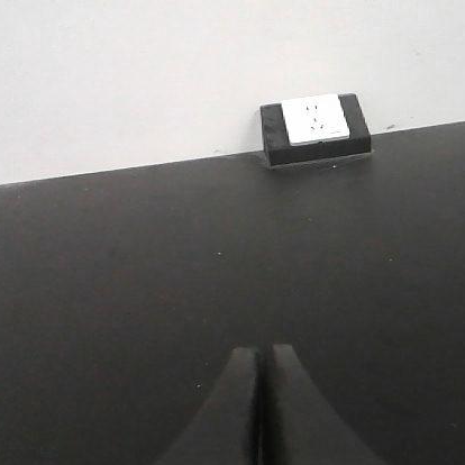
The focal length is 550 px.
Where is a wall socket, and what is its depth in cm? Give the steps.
Pixel: (315, 118)
Opposite edges: (286, 123), (344, 115)
Size in the image = sqrt((344 - 286)^2 + (123 - 115)^2) = 59 px
True size: about 8.6 cm
Distance = focal length * true size / size in the image = 550 * 8.6 / 59 = 80.2 cm
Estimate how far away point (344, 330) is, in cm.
41.0
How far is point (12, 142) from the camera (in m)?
0.819
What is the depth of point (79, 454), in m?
0.317
